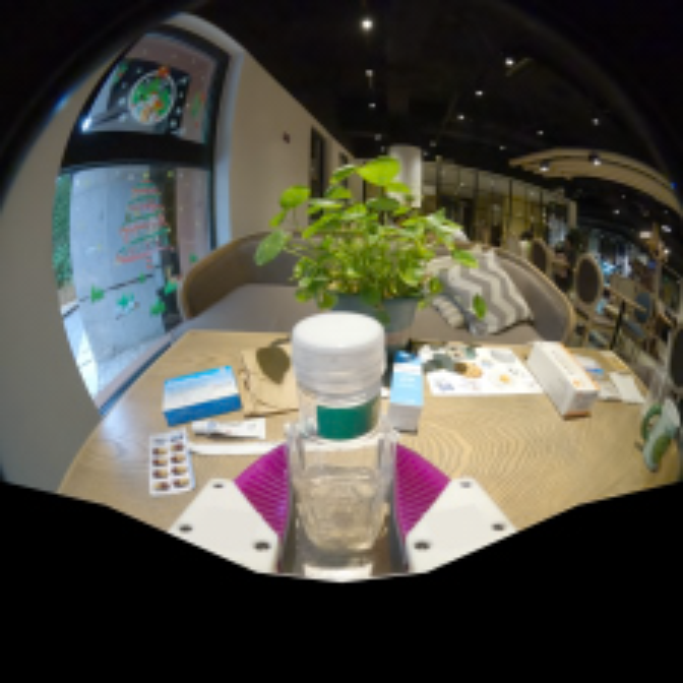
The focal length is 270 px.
Q: Depth order question: does the spot at (355,132) come after the spot at (218,422) going away from the camera?
A: Yes.
Q: The spot at (507,208) is less than 3000 millimetres from camera, true?
A: No.
Q: The spot at (544,288) is it farther from camera than the spot at (501,419)?
A: Yes.
